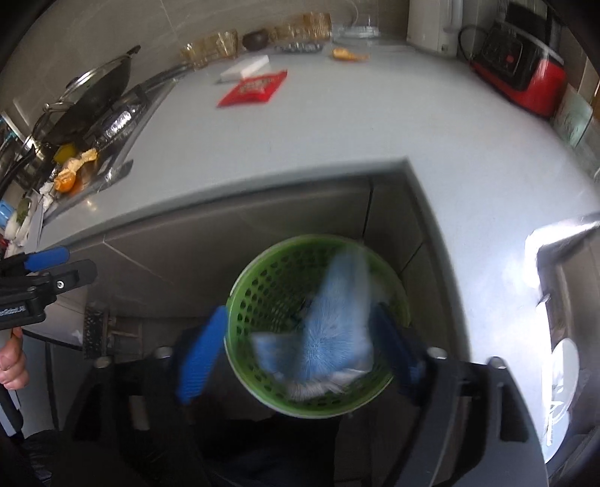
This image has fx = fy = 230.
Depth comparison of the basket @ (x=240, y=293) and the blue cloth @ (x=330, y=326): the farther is the basket.
